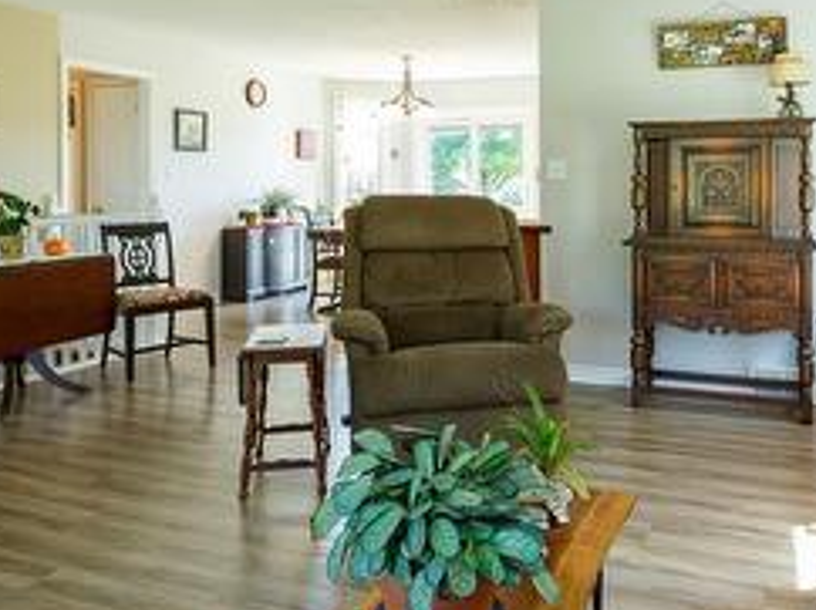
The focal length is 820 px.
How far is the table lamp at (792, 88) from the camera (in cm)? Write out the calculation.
Opposite edges: (790, 51), (790, 117)
Physical span ≈ 31.4 cm
Span in the image = 117 − 51 = 66 px
Depth = focal length × physical span ÷ span in the image = 820 × 31.4 ÷ 66 = 390.1 cm
